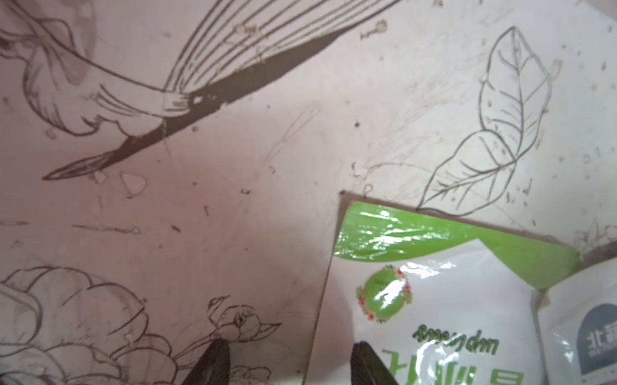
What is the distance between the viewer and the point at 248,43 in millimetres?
84

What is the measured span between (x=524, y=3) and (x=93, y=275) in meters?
0.165

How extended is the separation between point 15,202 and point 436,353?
14.6 centimetres

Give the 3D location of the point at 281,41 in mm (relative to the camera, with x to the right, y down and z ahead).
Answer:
(-8, -43, 86)

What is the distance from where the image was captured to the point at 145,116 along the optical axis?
8.1 cm

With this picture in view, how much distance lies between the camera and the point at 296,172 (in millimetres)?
92

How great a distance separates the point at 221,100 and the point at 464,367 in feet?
0.417

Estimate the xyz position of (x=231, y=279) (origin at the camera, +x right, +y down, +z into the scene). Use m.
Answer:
(-0.026, 0.027, 0.091)

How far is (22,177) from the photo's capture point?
0.076 meters

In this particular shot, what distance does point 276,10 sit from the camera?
85 mm

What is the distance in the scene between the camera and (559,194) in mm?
114

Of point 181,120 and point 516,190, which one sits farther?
point 516,190

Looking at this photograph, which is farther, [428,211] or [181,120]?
[428,211]

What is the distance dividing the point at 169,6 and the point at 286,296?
91 millimetres

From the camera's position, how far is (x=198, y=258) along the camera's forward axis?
0.089 m

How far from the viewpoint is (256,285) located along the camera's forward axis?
93 mm

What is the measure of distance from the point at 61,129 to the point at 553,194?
0.170 metres

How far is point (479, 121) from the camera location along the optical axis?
0.104 m

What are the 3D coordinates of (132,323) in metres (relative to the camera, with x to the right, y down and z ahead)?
(-0.057, 0.040, 0.087)
